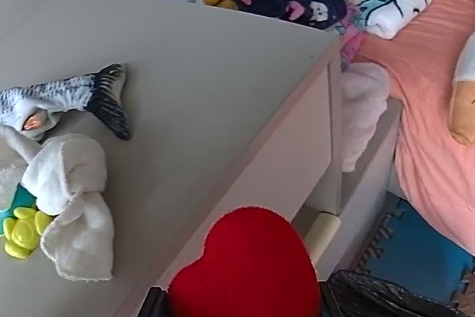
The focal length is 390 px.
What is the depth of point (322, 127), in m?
0.391
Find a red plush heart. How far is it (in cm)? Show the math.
Pixel: (247, 298)
Edges: (171, 281), (316, 281)
Size in the image = 316 − 171 = 145 px
True size ≈ 4.2 cm
Distance from the camera = focal length × true size / size in the image = 390 × 4.2 / 145 = 11.3 cm
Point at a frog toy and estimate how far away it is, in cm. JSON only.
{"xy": [23, 228], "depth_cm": 26.3}
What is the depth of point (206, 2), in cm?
52.1
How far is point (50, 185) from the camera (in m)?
0.240
